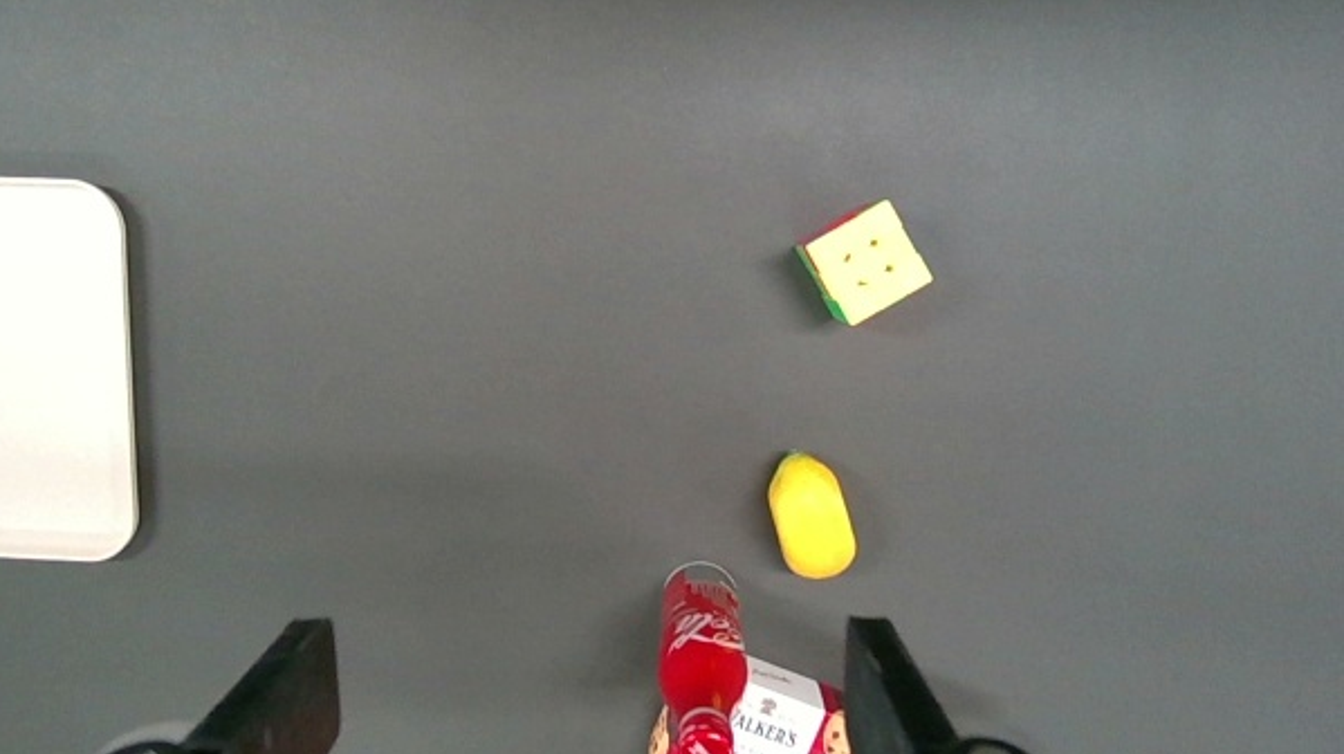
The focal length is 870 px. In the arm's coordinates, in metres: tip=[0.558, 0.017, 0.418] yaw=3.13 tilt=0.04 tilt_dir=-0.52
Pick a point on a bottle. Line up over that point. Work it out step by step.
Bottle: at (701, 672)
Where the gripper would land: (649, 347)
Offset right in the image ≈ 0.029 m
Offset up in the image ≈ -0.162 m
Image right, in the arm's axes = (cos(yaw), sin(yaw)) = (cos(3.13), sin(3.13)) = (-1.000, 0.012)
Image up, in the arm's axes = (-sin(yaw), cos(yaw)) = (-0.012, -1.000)
Move = offset right × image right + offset up × image up = 0.029 × (-1.000, 0.012) + (-0.162) × (-0.012, -1.000) = (-0.027, 0.162) m
Goal = tip + move = (0.558, 0.017) + (-0.027, 0.162) = (0.531, 0.179) m
Distance to move = √((-0.027)² + 0.162²) = 0.164 m
Lined up before moving (within 0.02 m)? 0.164 ≥ 0.02, so no
